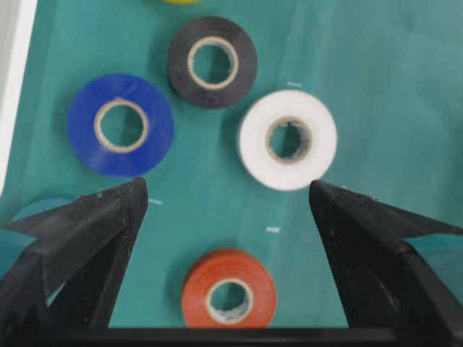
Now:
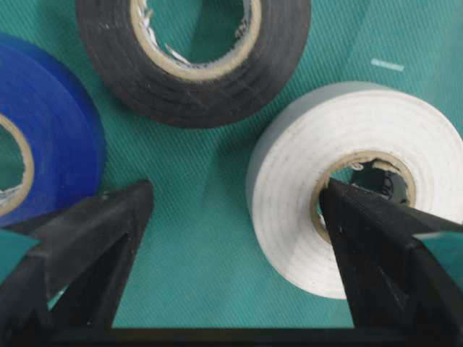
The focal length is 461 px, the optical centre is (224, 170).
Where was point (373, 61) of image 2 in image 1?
[288, 82]
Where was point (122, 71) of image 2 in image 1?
[184, 86]
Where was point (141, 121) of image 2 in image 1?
[188, 112]
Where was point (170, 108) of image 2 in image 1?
[203, 100]
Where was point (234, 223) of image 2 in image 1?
[232, 160]
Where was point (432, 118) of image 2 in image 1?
[312, 101]
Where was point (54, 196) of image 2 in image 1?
[155, 140]
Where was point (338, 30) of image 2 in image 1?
[270, 69]
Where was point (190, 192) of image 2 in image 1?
[211, 145]
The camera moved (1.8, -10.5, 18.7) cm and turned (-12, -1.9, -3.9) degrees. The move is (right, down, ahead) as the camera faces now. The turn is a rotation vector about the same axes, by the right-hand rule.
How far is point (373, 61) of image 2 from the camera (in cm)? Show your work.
Same point in image 1: (288, 82)
Lens distortion: small
With the camera's turn undone = (288, 82) rotated by (12, 1.9, 3.9) degrees = (318, -19)
Shift in y = -19 - 61 = -80 px
Pixels from centre = -19 - 170 = -189 px
Depth = (focal length · move down - pixels from centre · move ahead) / shift = (461 · (-10.5) - (-189) · 18.7) / (-80) = (-4840.5 - (-3534.3)) / (-80) = -1306.2 / (-80) = 16.3 cm
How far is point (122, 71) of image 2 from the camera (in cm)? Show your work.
Same point in image 1: (184, 86)
Lens distortion: small
With the camera's turn undone = (184, 86) rotated by (12, 1.9, 3.9) degrees = (207, -21)
Shift in y = -21 - 71 = -92 px
Pixels from centre = -21 - 170 = -191 px
Depth = (focal length · move down - pixels from centre · move ahead) / shift = (461 · (-10.5) - (-191) · 18.7) / (-92) = (-4840.5 - (-3571.7)) / (-92) = -1268.8 / (-92) = 13.8 cm
